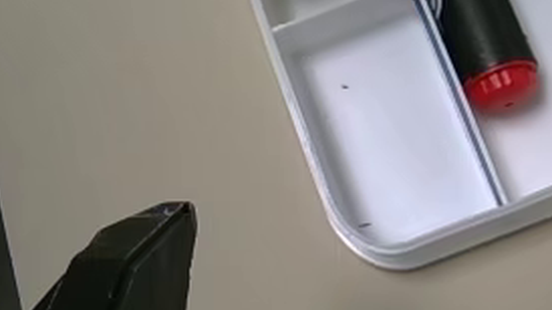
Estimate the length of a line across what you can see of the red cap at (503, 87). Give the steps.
Physical size ≈ 1.6 cm
Endpoints: (471, 102), (537, 72)
Apparent size = √((537 − 471)² + (102 − 72)²) = 72 px
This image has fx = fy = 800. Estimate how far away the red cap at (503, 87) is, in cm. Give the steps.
Distance from the camera = focal length × physical size ÷ apparent size = 800 × 1.6 ÷ 72 = 17.8 cm
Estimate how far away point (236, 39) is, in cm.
21.4
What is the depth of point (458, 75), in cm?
18.8
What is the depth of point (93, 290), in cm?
9.8
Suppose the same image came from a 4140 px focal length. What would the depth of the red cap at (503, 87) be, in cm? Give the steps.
Distance from the camera = focal length × physical size ÷ apparent size = 4140 × 1.6 ÷ 72 = 92.0 cm
